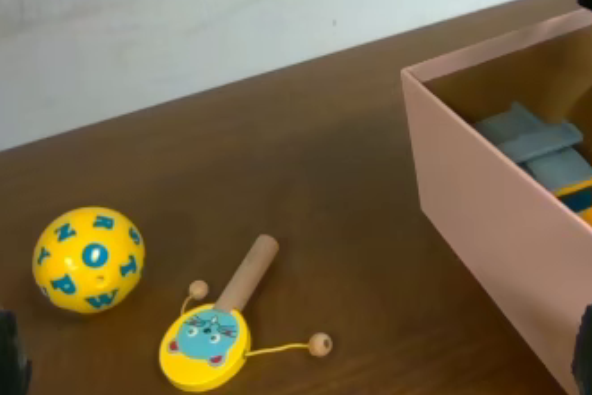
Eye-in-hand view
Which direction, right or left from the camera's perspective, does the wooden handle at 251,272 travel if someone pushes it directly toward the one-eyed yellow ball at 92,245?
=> Left.
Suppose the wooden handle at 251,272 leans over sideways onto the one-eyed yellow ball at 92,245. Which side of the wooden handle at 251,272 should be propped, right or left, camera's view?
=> Left.
